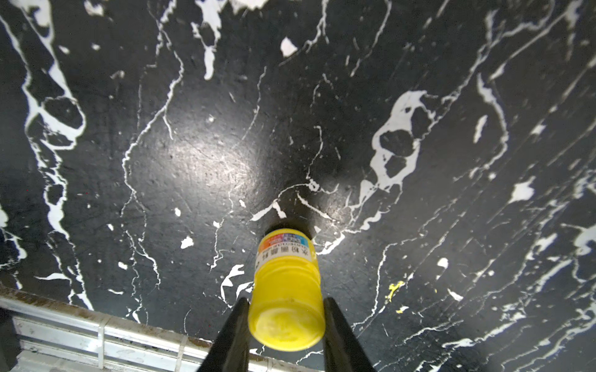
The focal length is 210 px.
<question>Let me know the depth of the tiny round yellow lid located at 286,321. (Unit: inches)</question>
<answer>Around 3.1in.</answer>
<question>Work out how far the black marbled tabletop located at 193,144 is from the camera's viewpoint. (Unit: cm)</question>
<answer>Depth: 9.9cm.</answer>
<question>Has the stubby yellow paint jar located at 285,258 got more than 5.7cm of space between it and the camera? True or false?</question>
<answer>True.</answer>
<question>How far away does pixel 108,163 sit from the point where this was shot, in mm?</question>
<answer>The camera is 104mm from pixel 108,163.</answer>
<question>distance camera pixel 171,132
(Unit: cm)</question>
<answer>It's roughly 9.7cm from the lens.</answer>
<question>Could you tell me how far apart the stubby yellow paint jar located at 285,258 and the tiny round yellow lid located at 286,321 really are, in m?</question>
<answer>Best guess: 0.023m.</answer>
